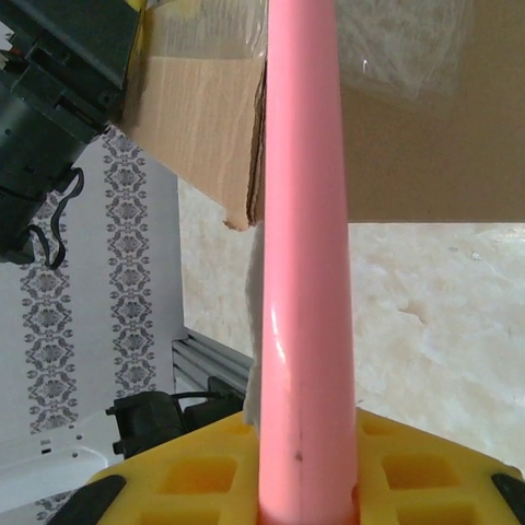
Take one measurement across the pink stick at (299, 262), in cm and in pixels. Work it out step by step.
True size ≈ 1.2 cm
Edge pixels: (265, 262), (348, 262)
Size in the image = 348 − 265 = 83 px
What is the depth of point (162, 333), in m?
0.807
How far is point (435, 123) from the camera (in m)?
0.139
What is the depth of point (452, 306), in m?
0.261
